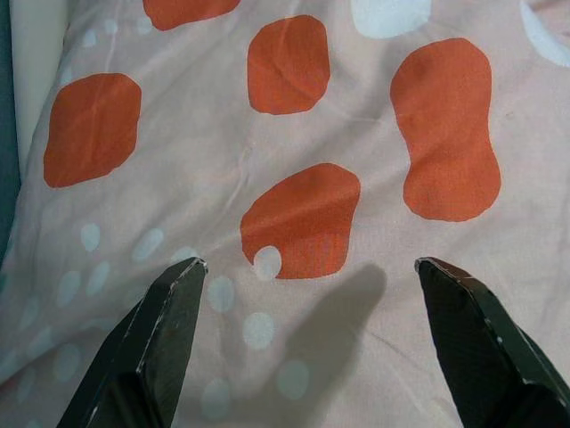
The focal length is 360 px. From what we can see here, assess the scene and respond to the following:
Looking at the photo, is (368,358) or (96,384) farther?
(368,358)

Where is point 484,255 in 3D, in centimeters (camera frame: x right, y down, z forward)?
(7.9, 1.7, 14.1)

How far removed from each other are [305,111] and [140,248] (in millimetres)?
88

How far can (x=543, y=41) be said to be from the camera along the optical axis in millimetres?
172

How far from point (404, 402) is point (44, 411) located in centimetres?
13.1

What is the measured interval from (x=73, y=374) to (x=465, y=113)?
0.606 ft

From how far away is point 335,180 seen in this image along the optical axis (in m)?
0.141

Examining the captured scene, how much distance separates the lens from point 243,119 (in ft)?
0.513

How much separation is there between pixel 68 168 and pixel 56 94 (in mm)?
49

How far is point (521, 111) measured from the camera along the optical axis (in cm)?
15.6

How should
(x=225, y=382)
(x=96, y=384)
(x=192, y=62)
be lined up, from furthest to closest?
1. (x=192, y=62)
2. (x=225, y=382)
3. (x=96, y=384)

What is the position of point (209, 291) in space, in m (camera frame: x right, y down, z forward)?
(-0.028, 0.029, 0.134)

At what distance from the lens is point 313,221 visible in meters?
0.139

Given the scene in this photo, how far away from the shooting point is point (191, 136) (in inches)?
6.15

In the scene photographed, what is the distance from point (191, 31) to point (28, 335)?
0.494ft

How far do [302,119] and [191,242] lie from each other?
69 millimetres

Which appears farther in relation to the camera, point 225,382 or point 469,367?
point 225,382

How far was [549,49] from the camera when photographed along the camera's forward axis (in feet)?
0.565

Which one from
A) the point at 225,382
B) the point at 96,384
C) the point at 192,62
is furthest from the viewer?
the point at 192,62

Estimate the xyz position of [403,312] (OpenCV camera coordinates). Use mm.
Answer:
(44, 37, 133)

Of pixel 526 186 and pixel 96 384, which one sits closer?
pixel 96 384

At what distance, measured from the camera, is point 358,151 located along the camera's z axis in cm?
14.4

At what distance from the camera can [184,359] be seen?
9.1cm
